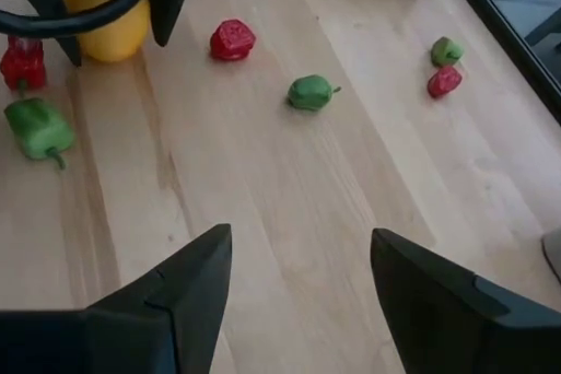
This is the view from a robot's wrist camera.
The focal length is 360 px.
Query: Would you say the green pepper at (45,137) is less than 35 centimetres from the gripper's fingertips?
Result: yes
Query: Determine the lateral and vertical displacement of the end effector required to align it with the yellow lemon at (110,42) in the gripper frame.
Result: left: 11.9 centimetres; up: 5.9 centimetres
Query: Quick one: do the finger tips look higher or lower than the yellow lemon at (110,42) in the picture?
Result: lower
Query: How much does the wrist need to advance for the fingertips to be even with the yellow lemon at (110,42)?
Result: 15.9 centimetres
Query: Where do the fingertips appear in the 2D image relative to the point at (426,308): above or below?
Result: above
